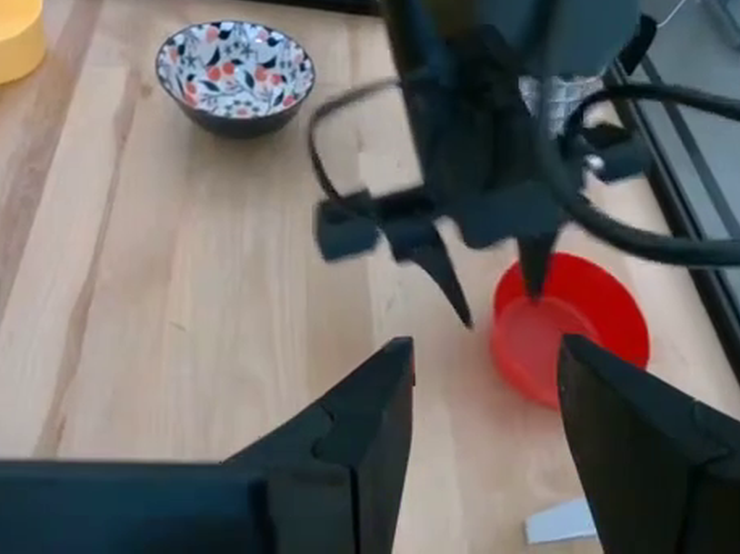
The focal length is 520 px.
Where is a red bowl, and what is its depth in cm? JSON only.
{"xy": [587, 306], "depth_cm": 41.7}
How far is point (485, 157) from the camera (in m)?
0.223
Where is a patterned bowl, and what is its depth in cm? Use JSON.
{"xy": [236, 71], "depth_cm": 46.0}
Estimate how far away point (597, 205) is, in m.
0.502
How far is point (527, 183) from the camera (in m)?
0.219
